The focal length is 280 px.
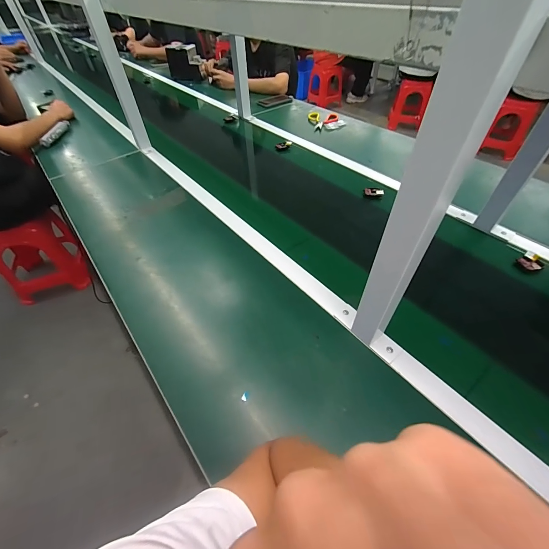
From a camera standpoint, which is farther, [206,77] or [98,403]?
[206,77]

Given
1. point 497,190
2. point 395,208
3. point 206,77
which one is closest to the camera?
point 395,208

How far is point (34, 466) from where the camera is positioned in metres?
1.039

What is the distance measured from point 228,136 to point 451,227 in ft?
4.806

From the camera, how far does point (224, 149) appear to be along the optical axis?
5.931 feet

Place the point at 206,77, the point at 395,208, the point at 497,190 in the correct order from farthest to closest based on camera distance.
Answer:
the point at 206,77 → the point at 497,190 → the point at 395,208

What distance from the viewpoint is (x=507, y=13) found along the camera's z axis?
165 mm

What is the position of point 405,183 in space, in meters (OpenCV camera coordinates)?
(0.128, -0.089, 0.269)

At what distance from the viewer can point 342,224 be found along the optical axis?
66.0cm

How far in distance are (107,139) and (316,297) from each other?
150.1 cm

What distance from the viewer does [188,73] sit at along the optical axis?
147.1 cm

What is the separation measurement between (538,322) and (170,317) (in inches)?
54.17

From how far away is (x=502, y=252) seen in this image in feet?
1.933

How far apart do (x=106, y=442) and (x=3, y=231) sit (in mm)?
1009

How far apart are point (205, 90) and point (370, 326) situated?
1604 millimetres

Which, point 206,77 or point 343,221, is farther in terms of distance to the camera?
point 206,77

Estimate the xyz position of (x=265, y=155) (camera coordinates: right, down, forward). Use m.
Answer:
(-0.035, -0.472, 1.097)

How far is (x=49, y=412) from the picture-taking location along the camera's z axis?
1109 mm

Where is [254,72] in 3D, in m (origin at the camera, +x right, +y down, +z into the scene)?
(-0.107, -1.060, 1.448)

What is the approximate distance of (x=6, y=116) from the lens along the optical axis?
3.710ft

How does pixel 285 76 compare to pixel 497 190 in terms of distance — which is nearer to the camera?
pixel 497 190

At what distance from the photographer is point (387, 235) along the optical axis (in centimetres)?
31.9

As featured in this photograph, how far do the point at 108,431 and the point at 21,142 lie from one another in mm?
1153
